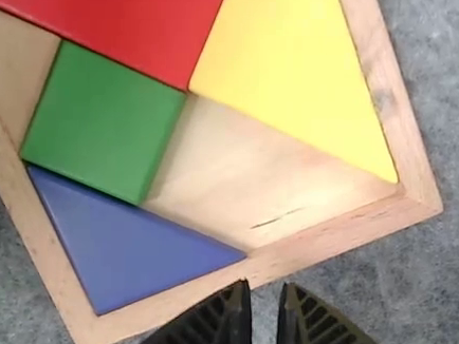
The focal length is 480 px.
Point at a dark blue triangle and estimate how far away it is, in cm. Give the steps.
Position in the image: (129, 253)
Endpoints: (95, 311), (138, 208)
Size in the image = sqrt((138 - 95)^2 + (311 - 208)^2) = 112 px
Actual size: about 3.4 cm
Depth = focal length * actual size / size in the image = 480 * 3.4 / 112 = 14.6 cm
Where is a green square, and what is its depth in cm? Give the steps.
Position in the image: (105, 118)
Endpoints: (41, 98), (163, 148)
Size in the image = sqrt((163 - 41)^2 + (148 - 98)^2) = 132 px
Actual size: about 3.6 cm
Depth = focal length * actual size / size in the image = 480 * 3.6 / 132 = 13.1 cm
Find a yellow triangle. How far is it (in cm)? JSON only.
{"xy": [279, 60], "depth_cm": 13.8}
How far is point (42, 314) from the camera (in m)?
0.153
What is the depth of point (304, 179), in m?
0.151
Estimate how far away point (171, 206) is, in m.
0.149
